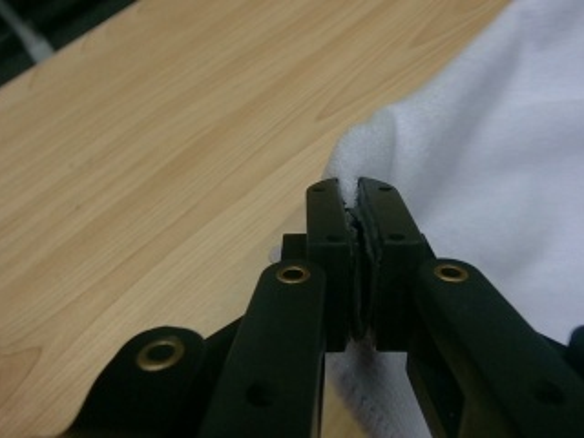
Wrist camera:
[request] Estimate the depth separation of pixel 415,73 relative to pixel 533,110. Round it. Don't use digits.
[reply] Four centimetres
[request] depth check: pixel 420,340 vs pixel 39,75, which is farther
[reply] Pixel 39,75
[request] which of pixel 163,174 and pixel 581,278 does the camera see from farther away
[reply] Pixel 163,174
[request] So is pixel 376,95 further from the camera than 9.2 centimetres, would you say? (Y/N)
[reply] Y
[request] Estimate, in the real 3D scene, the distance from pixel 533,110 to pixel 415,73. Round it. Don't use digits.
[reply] Seven centimetres
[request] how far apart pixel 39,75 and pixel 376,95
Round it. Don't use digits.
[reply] Twenty-three centimetres
